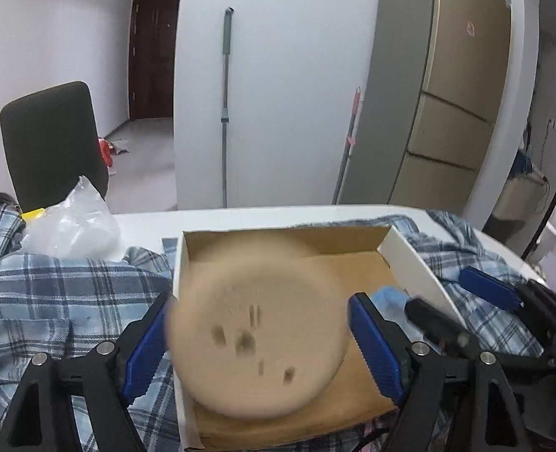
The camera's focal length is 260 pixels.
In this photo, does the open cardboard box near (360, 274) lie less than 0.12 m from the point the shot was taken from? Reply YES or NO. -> NO.
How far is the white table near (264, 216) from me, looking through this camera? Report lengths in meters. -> 0.357
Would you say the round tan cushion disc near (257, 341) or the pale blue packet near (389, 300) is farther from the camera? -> pale blue packet
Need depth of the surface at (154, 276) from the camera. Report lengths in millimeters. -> 207
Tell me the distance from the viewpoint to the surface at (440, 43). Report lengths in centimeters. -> 61.3
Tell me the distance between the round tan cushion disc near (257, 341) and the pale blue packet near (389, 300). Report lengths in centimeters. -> 13.6
